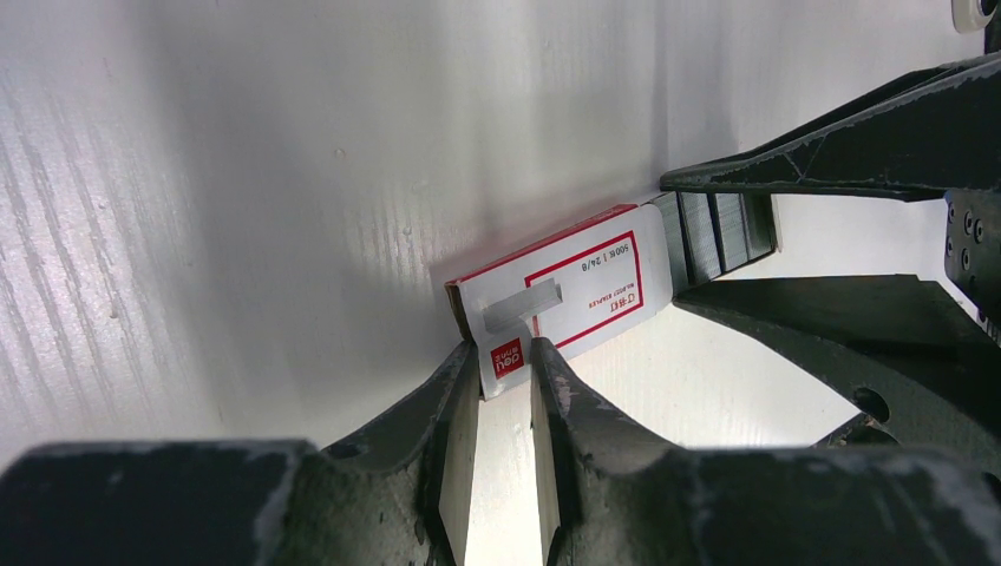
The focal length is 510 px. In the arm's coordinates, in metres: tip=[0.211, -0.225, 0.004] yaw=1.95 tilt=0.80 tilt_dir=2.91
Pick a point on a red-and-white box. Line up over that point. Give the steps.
Red-and-white box: pixel (568, 291)
Spot straight below the gripper: (501, 348)
Offset right in the picture ≈ 0.019 m
Offset up in the picture ≈ 0.015 m
Picture right, in the arm's axes = (cos(yaw), sin(yaw)) = (cos(1.95), sin(1.95)) = (-0.370, 0.929)
Picture up, in the arm's axes = (-sin(yaw), cos(yaw)) = (-0.929, -0.370)
Move = offset right × picture right + offset up × picture up = 0.019 × (-0.370, 0.929) + 0.015 × (-0.929, -0.370) = (-0.021, 0.012) m
Goal = tip + move = (0.211, -0.225) + (-0.021, 0.012) = (0.190, -0.213) m
Length of the move = √((-0.021)² + 0.012²) = 0.024 m
Lined up already (within 0.02 m)? 0.024 ≥ 0.02, so no
